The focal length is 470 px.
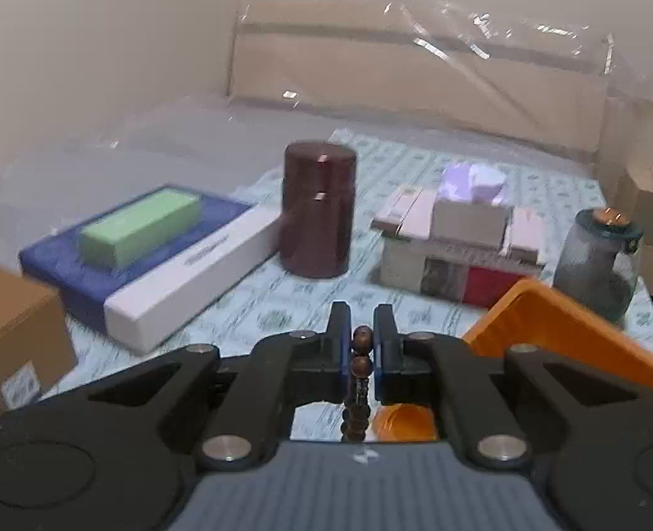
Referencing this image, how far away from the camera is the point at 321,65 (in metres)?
1.773

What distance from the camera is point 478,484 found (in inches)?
2.20

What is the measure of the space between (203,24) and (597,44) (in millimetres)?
1531

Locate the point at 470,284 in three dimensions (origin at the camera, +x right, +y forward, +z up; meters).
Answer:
(0.199, 0.635, -0.029)

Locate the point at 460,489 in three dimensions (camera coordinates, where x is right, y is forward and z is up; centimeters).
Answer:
(1.7, 5.5, -3.0)

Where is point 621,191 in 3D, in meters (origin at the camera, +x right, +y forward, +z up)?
(1.099, 1.490, 0.248)

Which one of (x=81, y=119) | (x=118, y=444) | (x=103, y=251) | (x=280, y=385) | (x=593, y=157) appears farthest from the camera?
(x=593, y=157)

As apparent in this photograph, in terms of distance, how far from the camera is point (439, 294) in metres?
0.661

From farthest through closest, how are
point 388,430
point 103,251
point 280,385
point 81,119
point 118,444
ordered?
point 81,119 > point 103,251 > point 388,430 > point 280,385 > point 118,444

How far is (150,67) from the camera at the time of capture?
1480 millimetres

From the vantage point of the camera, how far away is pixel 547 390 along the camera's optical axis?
0.074 m

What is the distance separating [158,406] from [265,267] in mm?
651

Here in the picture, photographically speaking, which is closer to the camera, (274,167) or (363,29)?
(274,167)

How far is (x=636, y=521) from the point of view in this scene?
41mm

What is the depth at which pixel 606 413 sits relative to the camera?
2.49 inches

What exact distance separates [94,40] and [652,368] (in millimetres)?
1528

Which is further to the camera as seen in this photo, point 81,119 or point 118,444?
point 81,119

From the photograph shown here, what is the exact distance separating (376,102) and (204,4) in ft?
2.644

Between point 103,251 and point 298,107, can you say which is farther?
point 298,107

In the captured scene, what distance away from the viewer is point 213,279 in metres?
0.613

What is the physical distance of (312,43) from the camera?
5.764 feet

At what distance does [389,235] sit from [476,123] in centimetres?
118.1

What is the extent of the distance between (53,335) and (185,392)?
0.450 m
